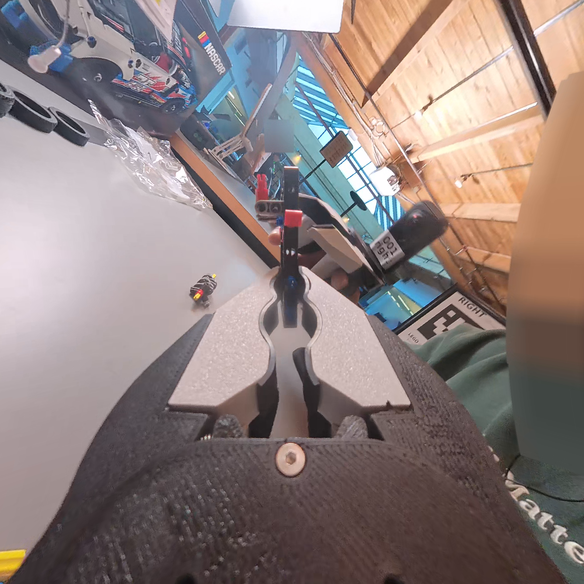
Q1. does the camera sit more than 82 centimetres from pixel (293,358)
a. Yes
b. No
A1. b

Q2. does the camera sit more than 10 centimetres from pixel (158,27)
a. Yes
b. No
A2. a

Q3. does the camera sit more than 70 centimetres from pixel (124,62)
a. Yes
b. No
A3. b

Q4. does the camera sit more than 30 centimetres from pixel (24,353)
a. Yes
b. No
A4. b

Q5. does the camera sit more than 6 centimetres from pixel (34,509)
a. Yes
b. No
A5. a

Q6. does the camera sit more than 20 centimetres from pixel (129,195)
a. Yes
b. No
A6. a

